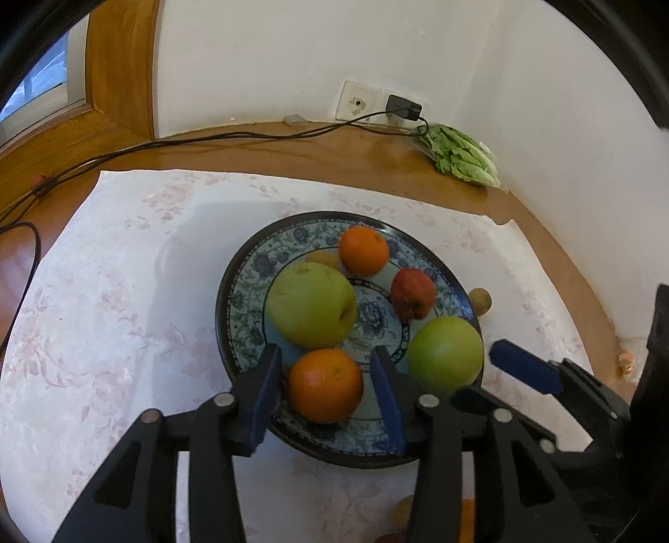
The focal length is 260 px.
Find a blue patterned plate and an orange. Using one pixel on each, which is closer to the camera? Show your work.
Blue patterned plate: pixel (251, 267), depth ≈ 15.2 cm
Orange: pixel (325, 385), depth ≈ 10.0 cm
Depths: 10.0 < 15.2
Answer: orange
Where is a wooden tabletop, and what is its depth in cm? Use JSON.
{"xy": [293, 155], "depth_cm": 30.4}
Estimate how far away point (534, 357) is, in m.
0.113
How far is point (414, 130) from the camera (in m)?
0.411
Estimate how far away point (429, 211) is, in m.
0.282
